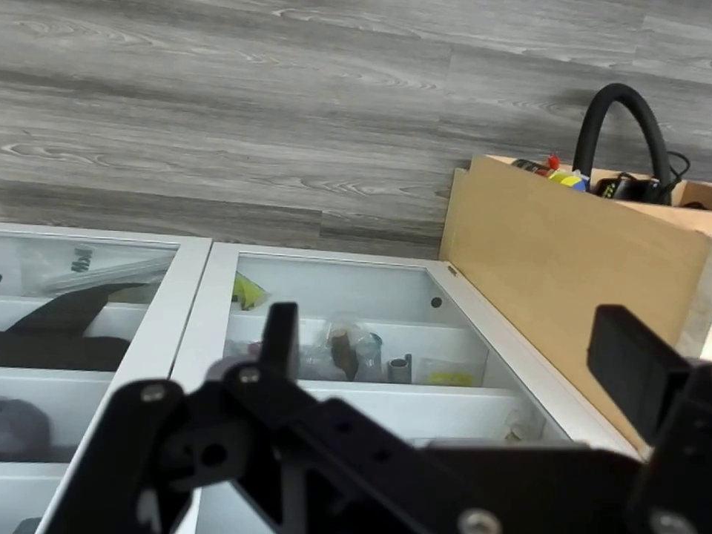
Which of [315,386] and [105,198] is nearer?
[315,386]

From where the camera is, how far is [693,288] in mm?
653

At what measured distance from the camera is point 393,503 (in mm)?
74

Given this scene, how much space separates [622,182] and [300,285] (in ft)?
2.76

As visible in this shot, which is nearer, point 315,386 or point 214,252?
point 315,386

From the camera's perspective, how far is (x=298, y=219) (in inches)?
58.06

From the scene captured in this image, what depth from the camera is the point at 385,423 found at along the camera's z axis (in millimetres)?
870

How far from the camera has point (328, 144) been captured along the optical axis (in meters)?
1.42

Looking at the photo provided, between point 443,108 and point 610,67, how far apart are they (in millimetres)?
478

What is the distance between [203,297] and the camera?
982mm

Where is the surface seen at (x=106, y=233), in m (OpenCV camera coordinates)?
(-0.606, -0.082, 1.307)

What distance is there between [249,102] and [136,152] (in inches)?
12.20

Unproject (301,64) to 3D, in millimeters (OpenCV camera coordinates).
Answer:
(-136, -504, 1352)

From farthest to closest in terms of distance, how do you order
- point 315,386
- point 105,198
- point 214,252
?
point 105,198
point 214,252
point 315,386

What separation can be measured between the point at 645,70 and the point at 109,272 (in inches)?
59.08

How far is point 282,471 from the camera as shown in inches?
3.87

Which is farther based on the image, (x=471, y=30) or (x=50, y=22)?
(x=471, y=30)

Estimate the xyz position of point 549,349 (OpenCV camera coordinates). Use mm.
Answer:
(333, 143, 948)

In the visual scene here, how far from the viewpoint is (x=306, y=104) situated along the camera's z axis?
1.38 m

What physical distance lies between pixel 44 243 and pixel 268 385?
1.33 metres

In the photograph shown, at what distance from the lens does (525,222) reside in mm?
1082

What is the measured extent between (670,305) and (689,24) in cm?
118.6

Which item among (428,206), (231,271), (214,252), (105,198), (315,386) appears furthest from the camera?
(428,206)
